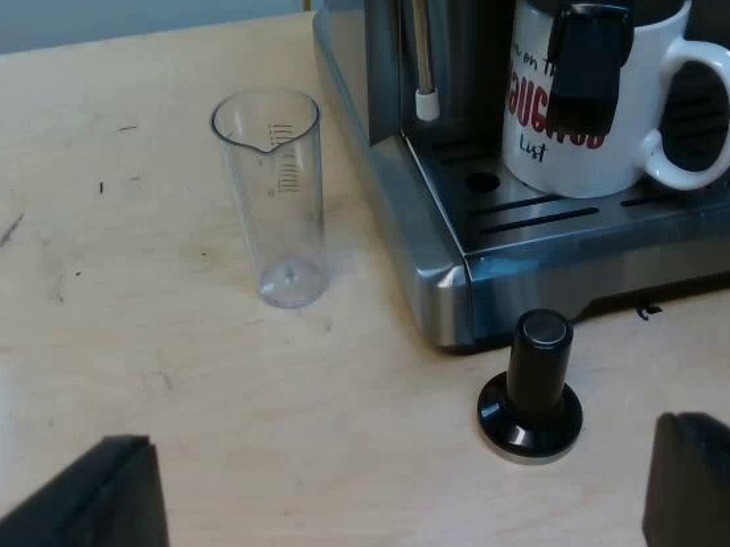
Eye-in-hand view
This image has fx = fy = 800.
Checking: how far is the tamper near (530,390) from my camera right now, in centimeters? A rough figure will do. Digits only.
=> 35
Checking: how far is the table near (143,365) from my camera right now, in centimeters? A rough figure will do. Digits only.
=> 42
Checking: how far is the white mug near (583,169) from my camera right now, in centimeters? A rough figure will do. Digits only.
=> 40
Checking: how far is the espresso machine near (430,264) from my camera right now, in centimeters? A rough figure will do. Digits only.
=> 39
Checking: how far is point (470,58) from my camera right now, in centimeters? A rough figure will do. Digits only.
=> 43
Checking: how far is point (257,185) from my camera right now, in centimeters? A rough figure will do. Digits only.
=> 38
